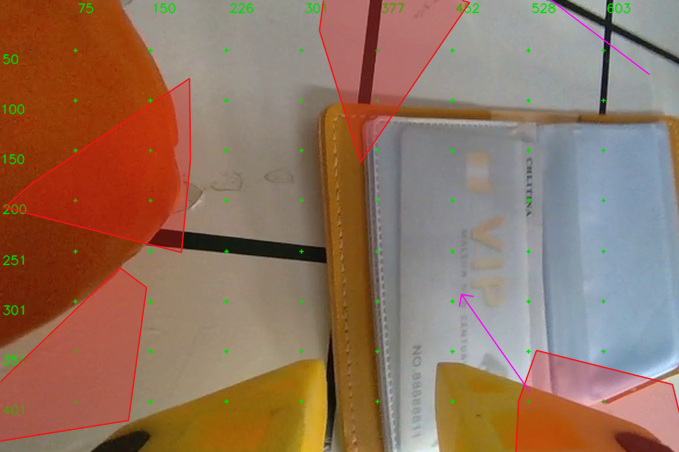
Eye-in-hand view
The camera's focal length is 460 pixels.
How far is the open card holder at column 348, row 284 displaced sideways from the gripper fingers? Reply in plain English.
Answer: Roughly 0.3 inches left.
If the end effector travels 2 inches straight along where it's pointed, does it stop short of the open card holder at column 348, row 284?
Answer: No
